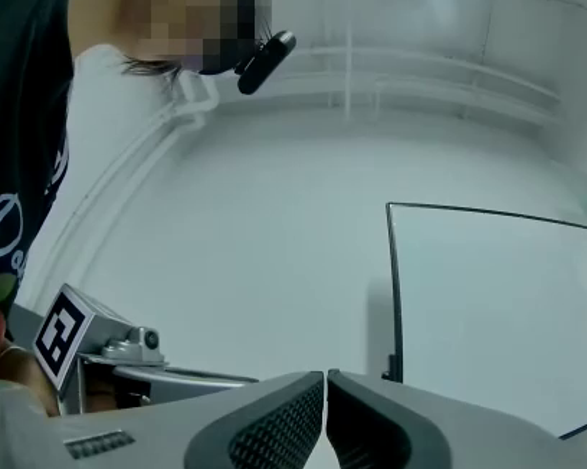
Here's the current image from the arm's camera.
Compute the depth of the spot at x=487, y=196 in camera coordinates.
109.1 cm

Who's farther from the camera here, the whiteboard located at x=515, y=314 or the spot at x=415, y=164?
The spot at x=415, y=164

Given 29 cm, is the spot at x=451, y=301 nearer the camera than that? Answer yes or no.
No

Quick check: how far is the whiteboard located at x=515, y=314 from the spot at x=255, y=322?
97.8 cm

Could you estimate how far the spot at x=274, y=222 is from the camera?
121.1 cm

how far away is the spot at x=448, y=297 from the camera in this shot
52.3 cm

